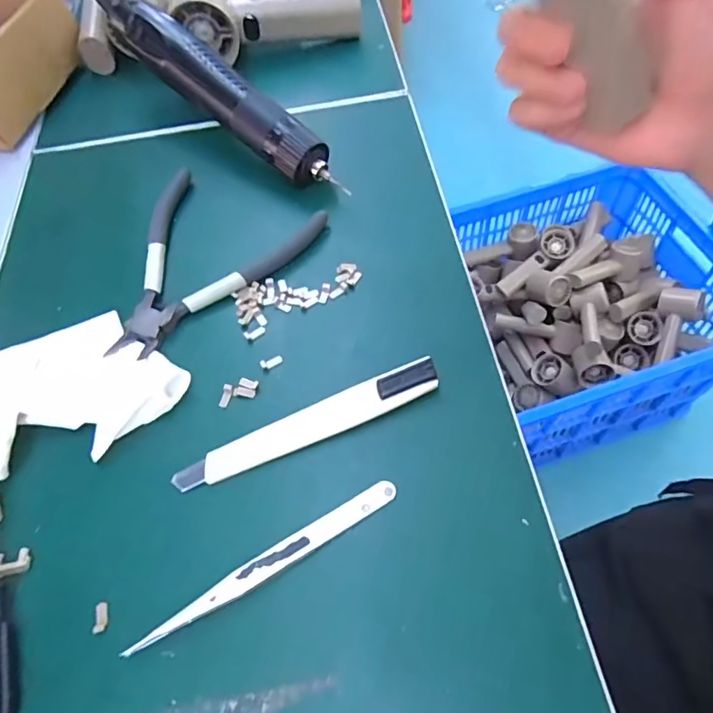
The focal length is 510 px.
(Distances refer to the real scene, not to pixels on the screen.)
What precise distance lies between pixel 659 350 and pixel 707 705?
0.694 meters

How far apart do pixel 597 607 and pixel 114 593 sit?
0.262m

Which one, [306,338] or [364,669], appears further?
[306,338]

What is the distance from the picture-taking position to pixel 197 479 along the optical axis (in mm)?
256

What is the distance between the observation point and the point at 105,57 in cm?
43.3

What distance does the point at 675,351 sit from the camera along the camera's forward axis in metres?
0.842

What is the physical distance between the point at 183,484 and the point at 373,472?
0.095 metres

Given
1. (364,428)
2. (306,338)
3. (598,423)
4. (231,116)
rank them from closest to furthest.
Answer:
(364,428) → (306,338) → (231,116) → (598,423)

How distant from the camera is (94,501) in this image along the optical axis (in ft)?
0.835

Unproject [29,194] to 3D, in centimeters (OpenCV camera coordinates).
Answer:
(-24.0, -11.9, 37.6)

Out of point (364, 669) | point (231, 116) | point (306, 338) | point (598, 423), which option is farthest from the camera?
point (598, 423)

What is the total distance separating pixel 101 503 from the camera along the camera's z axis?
25.4 centimetres

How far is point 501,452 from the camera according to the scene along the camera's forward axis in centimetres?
25.9

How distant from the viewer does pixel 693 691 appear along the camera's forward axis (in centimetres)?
27.5

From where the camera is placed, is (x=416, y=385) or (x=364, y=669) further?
(x=416, y=385)

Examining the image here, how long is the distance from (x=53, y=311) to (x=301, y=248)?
6.21 inches

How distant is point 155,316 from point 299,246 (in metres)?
0.098

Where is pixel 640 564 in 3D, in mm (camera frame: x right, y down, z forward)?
(188, 138, 338)

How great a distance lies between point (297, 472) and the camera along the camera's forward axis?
256mm

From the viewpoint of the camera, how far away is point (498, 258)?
0.956 metres

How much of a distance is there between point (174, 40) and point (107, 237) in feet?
0.492

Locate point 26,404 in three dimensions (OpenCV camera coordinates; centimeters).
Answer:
(-17.5, 2.6, 27.3)
